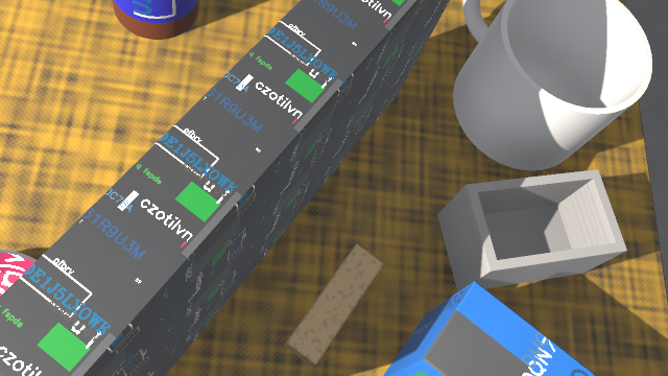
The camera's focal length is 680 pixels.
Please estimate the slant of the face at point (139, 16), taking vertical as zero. About 1°
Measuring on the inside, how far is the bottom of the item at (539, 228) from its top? About 37 mm
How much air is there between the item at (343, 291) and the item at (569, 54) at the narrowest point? About 95 mm
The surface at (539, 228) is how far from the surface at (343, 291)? About 118 mm
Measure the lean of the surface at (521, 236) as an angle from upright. About 90°
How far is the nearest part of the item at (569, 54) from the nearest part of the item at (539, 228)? About 18 mm
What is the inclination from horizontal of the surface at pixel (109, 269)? About 0°
